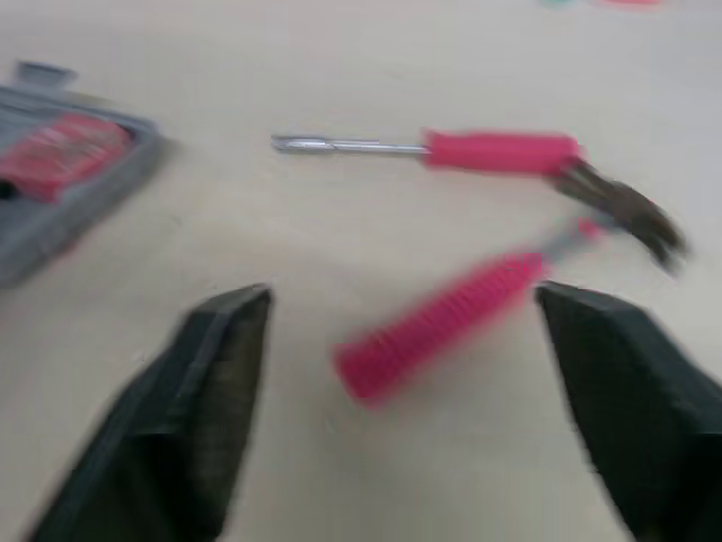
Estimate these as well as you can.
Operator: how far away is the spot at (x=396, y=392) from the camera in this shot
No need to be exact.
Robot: Somewhere near 6in.
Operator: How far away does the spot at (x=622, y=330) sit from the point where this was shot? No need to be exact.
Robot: Its depth is about 3in.
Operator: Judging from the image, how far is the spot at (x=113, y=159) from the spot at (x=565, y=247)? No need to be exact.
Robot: The distance is about 9in.
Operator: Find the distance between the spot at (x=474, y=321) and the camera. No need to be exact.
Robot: Roughly 7in.
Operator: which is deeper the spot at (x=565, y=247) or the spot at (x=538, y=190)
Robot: I think the spot at (x=538, y=190).
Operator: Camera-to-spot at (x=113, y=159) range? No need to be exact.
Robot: It's roughly 9in from the lens.
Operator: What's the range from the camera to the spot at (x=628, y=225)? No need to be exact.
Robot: About 8in from the camera.
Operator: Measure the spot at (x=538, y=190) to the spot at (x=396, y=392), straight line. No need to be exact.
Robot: About 6in.
